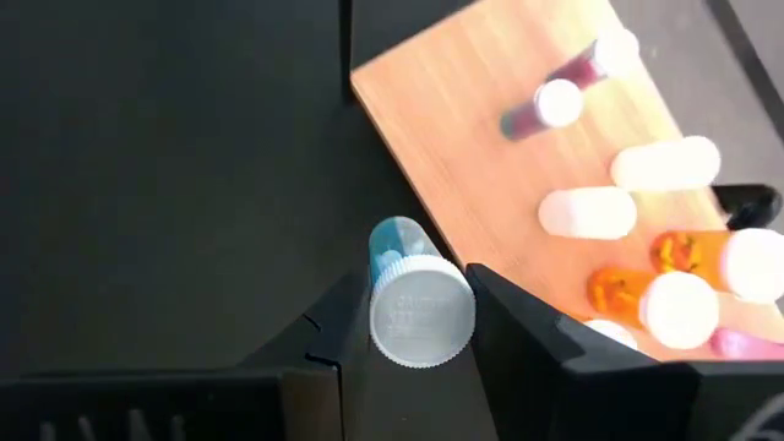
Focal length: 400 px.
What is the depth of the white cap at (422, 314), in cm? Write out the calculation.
True size ≈ 2.7 cm
Opposite edges: (422, 255), (422, 366)
Apparent size = 366 - 255 = 111 px
Depth = focal length · true size / apparent size = 400 · 2.7 / 111 = 9.7 cm
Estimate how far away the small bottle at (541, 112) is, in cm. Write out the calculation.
True size ≈ 2.1 cm
Opposite edges: (535, 94), (547, 129)
Apparent size = √((547 - 535)² + (129 - 94)²) = 37 px
Depth = focal length · true size / apparent size = 400 · 2.1 / 37 = 22.7 cm
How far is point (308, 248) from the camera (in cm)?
31.9
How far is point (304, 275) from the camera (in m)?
0.319
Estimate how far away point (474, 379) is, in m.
0.335
